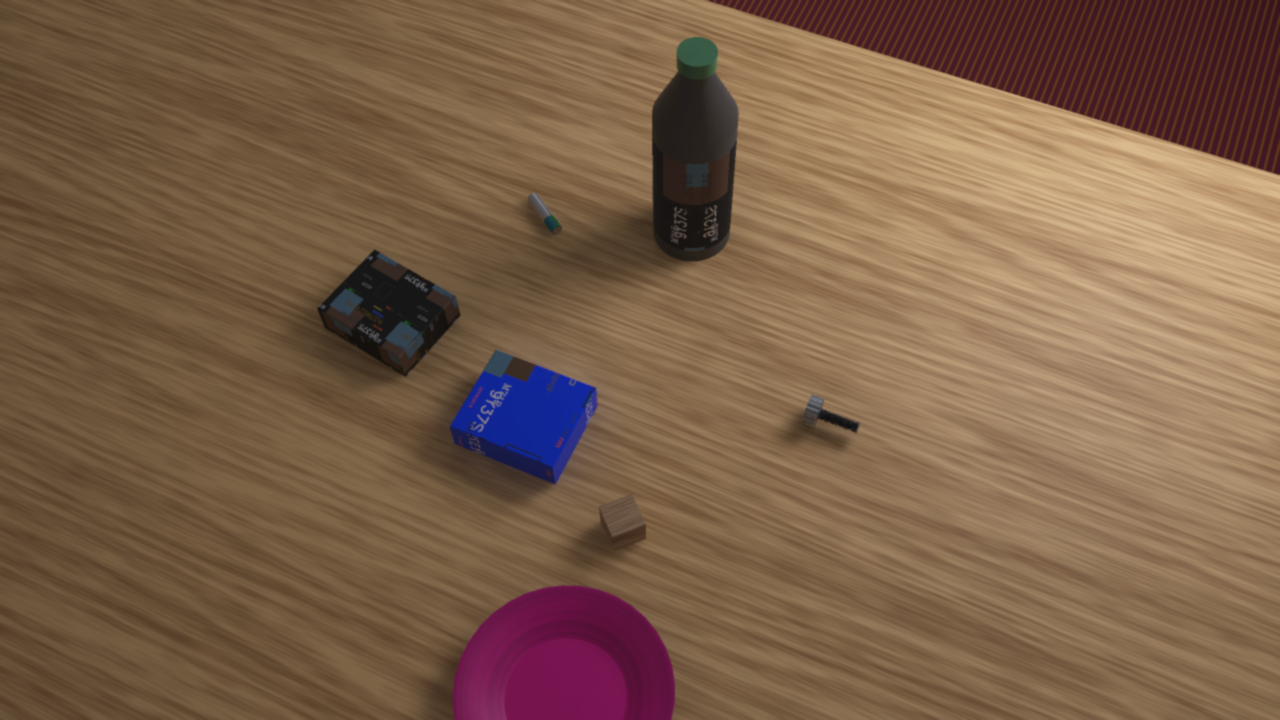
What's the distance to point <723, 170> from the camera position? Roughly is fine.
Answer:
Seen from the camera, point <723, 170> lies at a depth of 97 centimeters.
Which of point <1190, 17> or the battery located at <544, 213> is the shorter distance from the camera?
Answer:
Between point <1190, 17> and the battery located at <544, 213>, the one that comes first in depth is the battery located at <544, 213>.
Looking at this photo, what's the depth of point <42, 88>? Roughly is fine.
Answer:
Seen from the camera, point <42, 88> lies at a depth of 118 centimeters.
